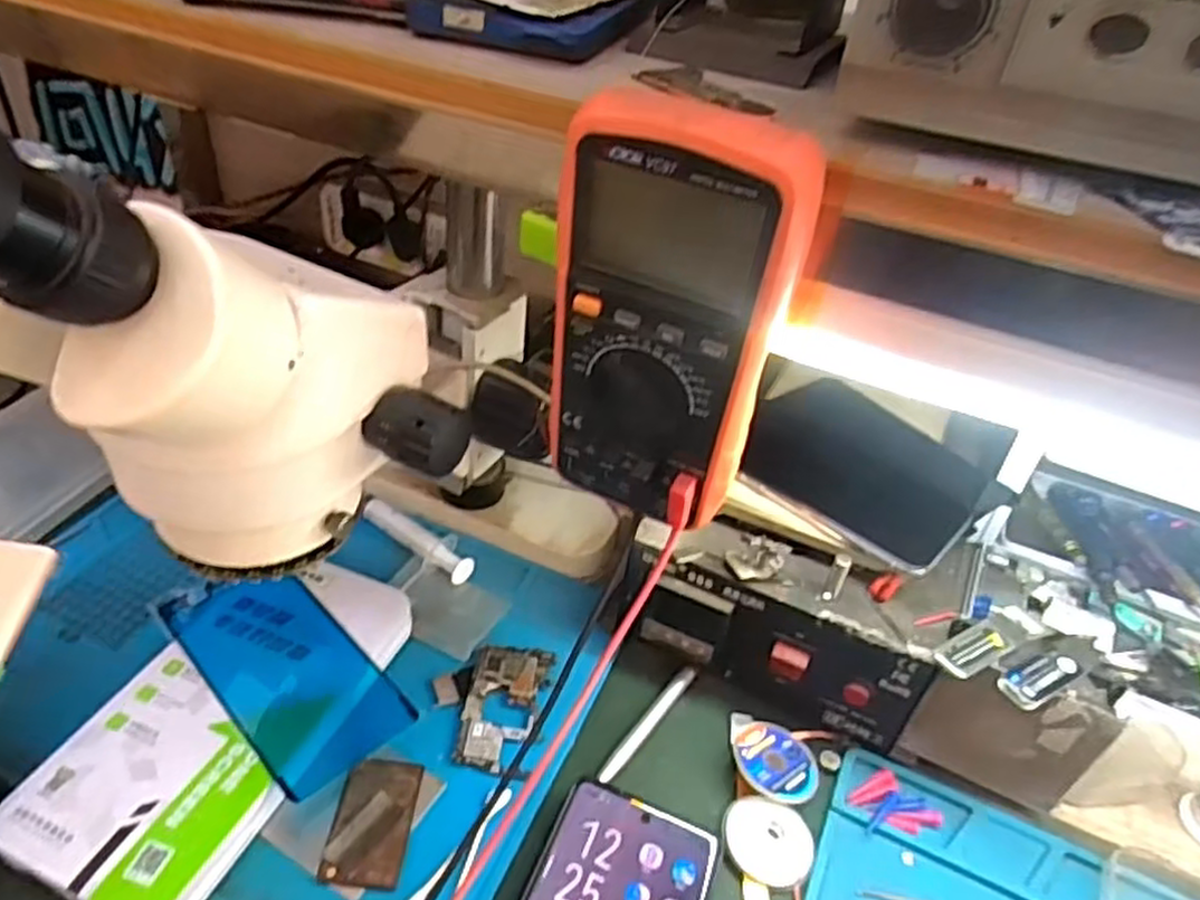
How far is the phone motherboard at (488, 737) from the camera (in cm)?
44.3
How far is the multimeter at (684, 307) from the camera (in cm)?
32.3
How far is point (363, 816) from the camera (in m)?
0.387
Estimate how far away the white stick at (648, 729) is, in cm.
44.5
